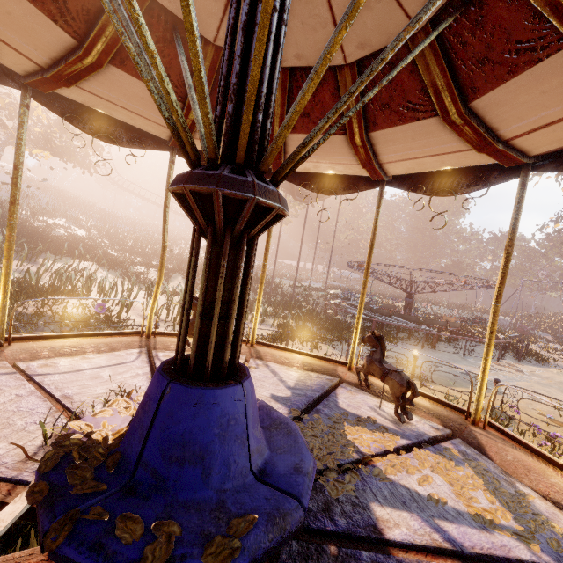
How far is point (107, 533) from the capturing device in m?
1.18

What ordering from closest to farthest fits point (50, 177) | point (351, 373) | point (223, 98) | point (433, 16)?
point (223, 98), point (433, 16), point (351, 373), point (50, 177)

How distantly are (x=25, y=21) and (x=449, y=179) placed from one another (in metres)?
5.21

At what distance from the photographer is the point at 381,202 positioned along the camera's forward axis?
4.89m

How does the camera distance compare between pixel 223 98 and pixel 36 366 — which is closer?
pixel 223 98

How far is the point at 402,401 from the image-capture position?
12.1ft

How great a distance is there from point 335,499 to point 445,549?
77 cm

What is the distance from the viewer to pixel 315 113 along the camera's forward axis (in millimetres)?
3445

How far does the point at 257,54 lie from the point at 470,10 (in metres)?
2.02

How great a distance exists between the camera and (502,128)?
2.81m

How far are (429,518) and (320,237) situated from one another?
7453cm

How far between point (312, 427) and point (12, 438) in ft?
9.03

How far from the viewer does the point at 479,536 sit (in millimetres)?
2096

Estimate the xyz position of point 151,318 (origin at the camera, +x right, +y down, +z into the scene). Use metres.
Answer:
(-2.33, 0.67, 5.06)

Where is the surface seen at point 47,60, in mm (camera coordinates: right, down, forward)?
(-2401, -2266, 2883)

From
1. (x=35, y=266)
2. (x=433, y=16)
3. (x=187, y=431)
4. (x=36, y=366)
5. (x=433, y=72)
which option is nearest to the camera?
(x=187, y=431)

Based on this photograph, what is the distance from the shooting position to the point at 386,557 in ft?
6.01

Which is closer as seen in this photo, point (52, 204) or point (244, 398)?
point (244, 398)

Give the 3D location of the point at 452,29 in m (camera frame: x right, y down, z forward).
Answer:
(1.37, -2.02, 2.26)

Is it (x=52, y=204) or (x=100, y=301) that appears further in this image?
(x=52, y=204)

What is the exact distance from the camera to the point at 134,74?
9.90 feet

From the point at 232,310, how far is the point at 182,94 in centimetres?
303

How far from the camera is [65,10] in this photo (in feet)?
7.83
